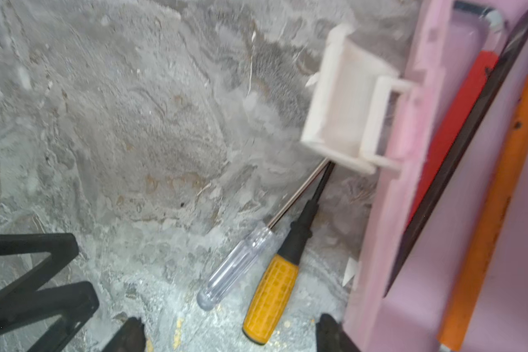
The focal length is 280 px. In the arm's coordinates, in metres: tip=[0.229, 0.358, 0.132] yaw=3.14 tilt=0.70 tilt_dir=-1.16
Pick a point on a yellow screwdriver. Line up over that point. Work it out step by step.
Yellow screwdriver: at (274, 291)
Where the gripper would land: (269, 277)
Error right in the picture ≈ 0.003 m
Error up in the picture ≈ -0.007 m
Picture right, in the arm's axes = (cos(yaw), sin(yaw)) = (cos(3.14), sin(3.14)) = (-1.000, 0.002)
Picture up, in the arm's axes = (-sin(yaw), cos(yaw)) = (-0.002, -1.000)
Move = error right × picture right + error up × picture up = 0.003 × (-1.000, 0.002) + (-0.007) × (-0.002, -1.000) = (-0.003, 0.007) m
New position = tip + move = (0.229, 0.358) + (-0.003, 0.007) = (0.226, 0.365) m
Distance to move = √((-0.003)² + 0.007²) = 0.008 m
Lined up before moving (within 0.02 m)? 0.008 < 0.02, so yes
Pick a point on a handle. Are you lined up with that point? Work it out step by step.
Handle: at (520, 133)
Where the gripper would land: (269, 277)
Error right in the picture ≈ 0.148 m
Error up in the picture ≈ 0.081 m
Picture right, in the arm's axes = (cos(yaw), sin(yaw)) = (cos(3.14), sin(3.14)) = (-1.000, 0.002)
Picture up, in the arm's axes = (-sin(yaw), cos(yaw)) = (-0.002, -1.000)
Move = error right × picture right + error up × picture up = 0.148 × (-1.000, 0.002) + 0.081 × (-0.002, -1.000) = (-0.148, -0.081) m
New position = tip + move = (0.229, 0.358) + (-0.148, -0.081) = (0.081, 0.277) m
Distance to move = √((-0.148)² + (-0.081)²) = 0.169 m
Lined up (within 0.02 m)? 0.169 ≥ 0.02, so no
